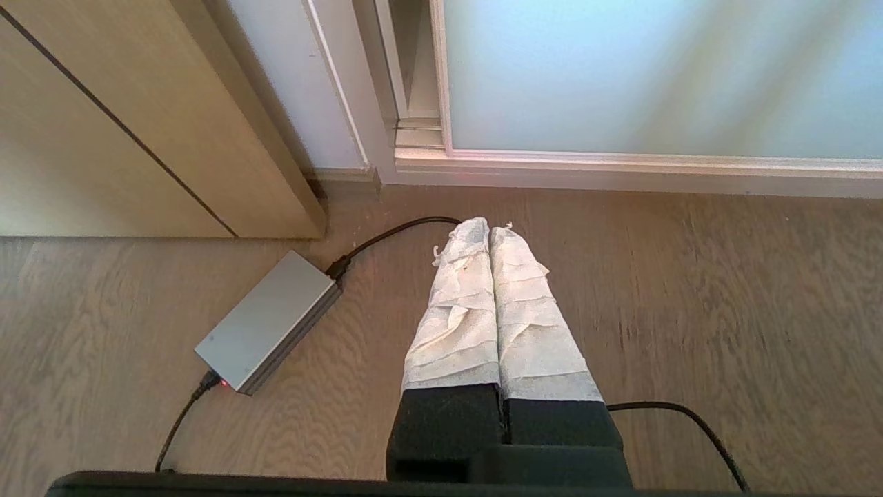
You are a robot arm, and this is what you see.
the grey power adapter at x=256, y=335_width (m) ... 0.11
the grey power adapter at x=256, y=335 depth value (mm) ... 671
